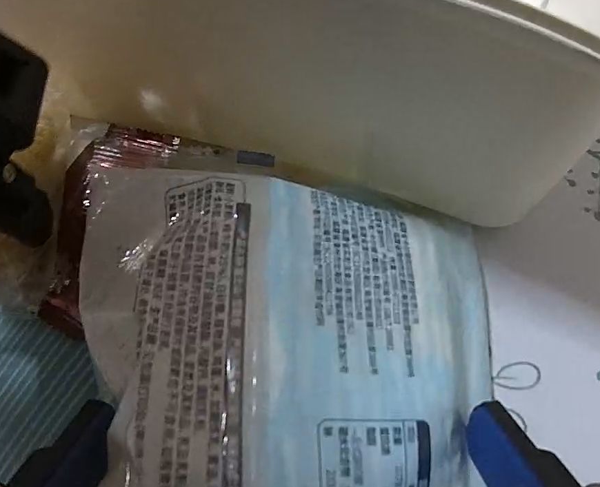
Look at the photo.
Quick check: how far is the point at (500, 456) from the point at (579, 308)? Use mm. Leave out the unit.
84
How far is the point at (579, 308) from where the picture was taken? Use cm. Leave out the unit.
13.8
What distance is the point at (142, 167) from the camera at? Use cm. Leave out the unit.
15.8
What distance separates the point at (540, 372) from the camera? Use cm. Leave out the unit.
12.8
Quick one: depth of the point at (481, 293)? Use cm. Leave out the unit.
14.4
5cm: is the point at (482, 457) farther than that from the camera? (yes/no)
Yes
